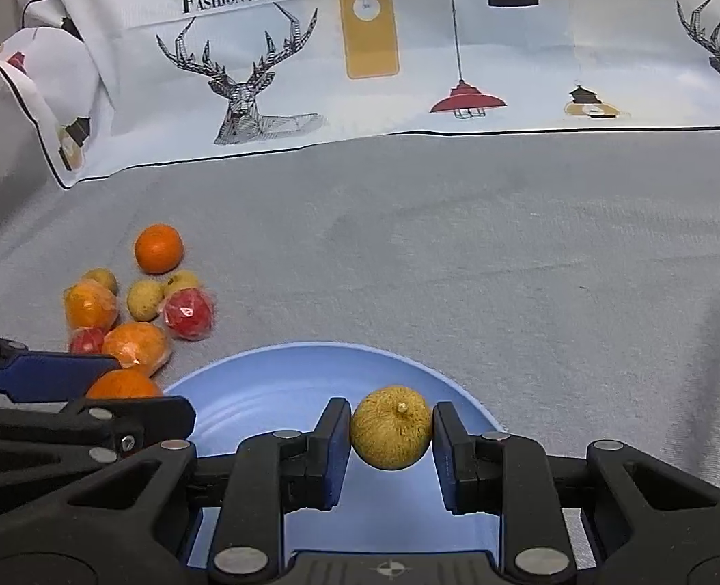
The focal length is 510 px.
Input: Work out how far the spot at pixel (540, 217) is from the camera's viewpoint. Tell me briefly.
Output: The depth is 35.6 cm.
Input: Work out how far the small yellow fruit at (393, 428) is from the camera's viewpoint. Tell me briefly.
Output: The depth is 13.0 cm.
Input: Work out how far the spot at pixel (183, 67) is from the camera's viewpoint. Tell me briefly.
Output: The depth is 54.6 cm.
